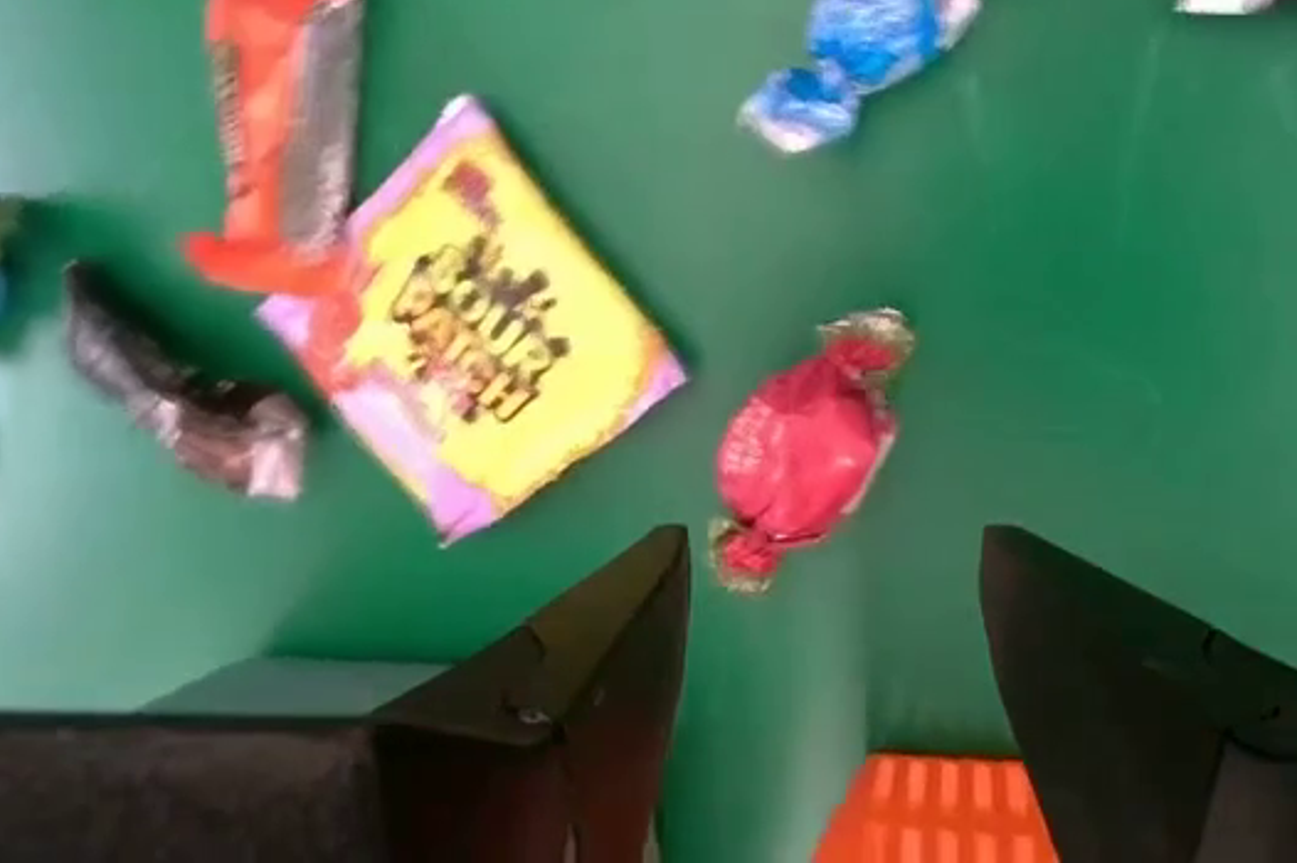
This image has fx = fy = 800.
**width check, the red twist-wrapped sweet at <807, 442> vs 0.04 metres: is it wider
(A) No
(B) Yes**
(A)

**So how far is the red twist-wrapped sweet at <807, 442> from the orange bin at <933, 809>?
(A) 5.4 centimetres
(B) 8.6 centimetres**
(B)

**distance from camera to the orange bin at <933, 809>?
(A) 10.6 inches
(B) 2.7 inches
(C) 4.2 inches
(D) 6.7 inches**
(D)

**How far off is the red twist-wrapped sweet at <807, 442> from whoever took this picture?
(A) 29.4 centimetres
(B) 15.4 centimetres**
(B)

